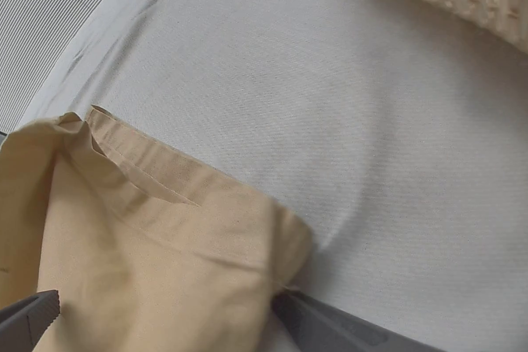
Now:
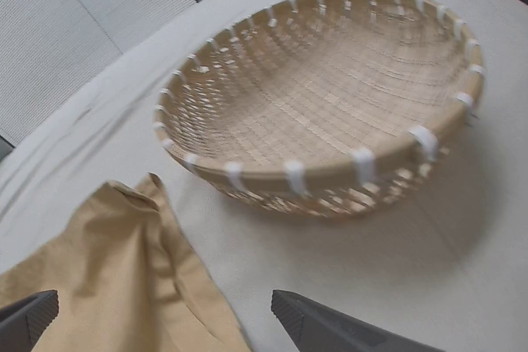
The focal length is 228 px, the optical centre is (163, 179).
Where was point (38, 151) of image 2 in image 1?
hidden
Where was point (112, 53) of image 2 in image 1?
[93, 1]
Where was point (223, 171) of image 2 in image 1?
moved
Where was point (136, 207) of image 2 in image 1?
moved
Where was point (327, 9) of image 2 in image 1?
out of view
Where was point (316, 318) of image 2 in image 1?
on the gripper
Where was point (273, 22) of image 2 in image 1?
out of view
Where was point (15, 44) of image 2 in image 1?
out of view
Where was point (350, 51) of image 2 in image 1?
out of view
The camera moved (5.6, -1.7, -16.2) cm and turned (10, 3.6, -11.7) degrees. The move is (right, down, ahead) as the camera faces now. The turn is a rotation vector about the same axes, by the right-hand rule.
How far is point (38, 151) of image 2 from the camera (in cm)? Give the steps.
Same point in image 1: hidden, so can't triangulate
Depth by eye: about 72.1 cm
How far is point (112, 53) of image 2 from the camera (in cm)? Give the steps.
Same point in image 1: (93, 1)
Lens distortion: too large to triangulate
Depth by eye: about 106.9 cm
